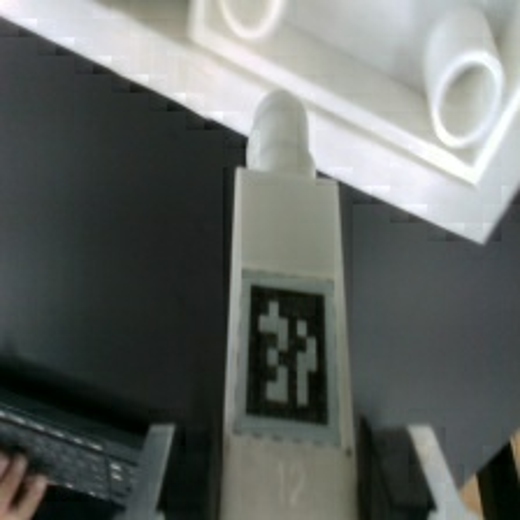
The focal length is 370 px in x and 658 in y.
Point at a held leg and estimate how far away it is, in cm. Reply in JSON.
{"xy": [286, 279], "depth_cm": 8.2}
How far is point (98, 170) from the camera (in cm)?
27.0
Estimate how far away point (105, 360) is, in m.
0.385
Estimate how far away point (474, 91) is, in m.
0.195
